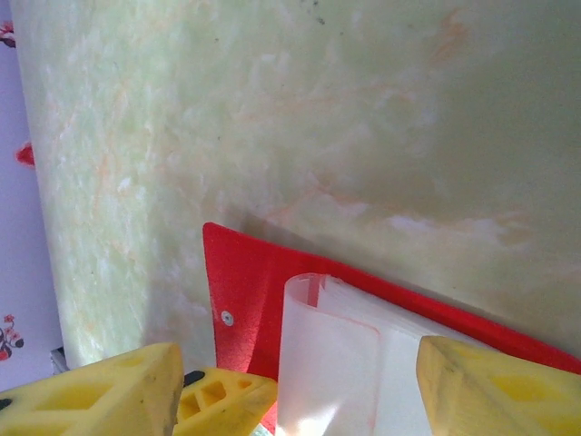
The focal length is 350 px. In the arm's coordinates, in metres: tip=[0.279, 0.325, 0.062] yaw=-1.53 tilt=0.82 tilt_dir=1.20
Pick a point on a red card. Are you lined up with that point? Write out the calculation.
Red card: at (249, 268)
Going straight down, the gripper lands at: (384, 309)
Error right in the picture: about -0.070 m
Error up in the picture: about 0.003 m
Picture right, in the arm's axes = (cos(yaw), sin(yaw)) = (cos(-1.53), sin(-1.53)) = (0.041, -0.999)
Picture up, in the arm's axes = (-sin(yaw), cos(yaw)) = (0.999, 0.041)
Move = error right * picture right + error up * picture up = -0.070 * (0.041, -0.999) + 0.003 * (0.999, 0.041) = (0.000, 0.070) m
New position = tip + move = (0.279, 0.325) + (0.000, 0.070) = (0.279, 0.395) m
Distance to move = sqrt(0.000^2 + 0.070^2) = 0.070 m
Lined up (within 0.02 m)? 0.070 >= 0.02, so no
